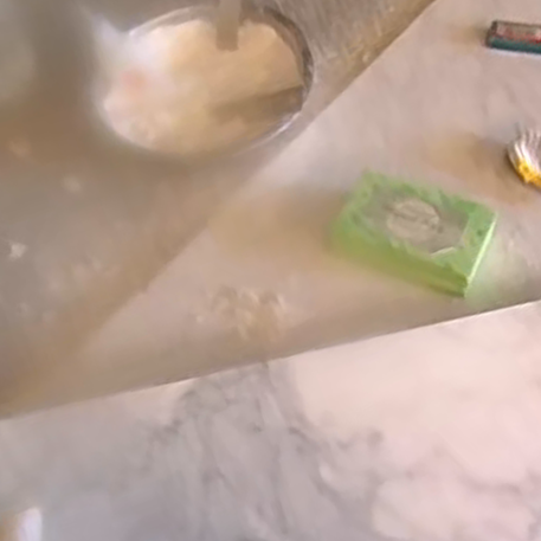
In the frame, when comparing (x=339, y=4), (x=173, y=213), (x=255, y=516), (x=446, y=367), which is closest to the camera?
(x=255, y=516)

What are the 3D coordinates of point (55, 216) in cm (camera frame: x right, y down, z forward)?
(-15.6, -3.9, 65.1)

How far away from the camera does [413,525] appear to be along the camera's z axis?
0.486 m

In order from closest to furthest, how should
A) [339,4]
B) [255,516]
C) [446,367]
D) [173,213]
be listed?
[255,516]
[446,367]
[173,213]
[339,4]

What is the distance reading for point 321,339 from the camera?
570 mm

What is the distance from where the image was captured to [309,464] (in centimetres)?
49.9

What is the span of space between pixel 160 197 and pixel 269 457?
23.3cm

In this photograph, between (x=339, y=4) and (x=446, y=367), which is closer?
(x=446, y=367)

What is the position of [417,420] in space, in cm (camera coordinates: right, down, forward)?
(8.4, 8.6, 51.5)

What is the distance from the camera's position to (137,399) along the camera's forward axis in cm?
51.8

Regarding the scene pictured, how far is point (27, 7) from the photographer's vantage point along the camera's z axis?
75.7cm

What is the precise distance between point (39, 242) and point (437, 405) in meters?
0.303

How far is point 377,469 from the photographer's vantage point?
0.502 metres

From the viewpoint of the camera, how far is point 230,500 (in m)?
0.483

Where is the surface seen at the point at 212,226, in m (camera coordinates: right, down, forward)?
(-0.041, -0.030, 0.627)

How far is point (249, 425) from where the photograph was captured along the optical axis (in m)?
0.505

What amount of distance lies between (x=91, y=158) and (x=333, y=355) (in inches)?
10.29

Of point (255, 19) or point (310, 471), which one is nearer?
point (310, 471)

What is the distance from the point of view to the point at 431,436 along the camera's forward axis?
1.675 ft

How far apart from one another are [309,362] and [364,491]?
0.266ft

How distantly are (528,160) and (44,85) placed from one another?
381mm

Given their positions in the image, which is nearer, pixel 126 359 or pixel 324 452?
pixel 324 452

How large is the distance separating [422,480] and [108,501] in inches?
6.81
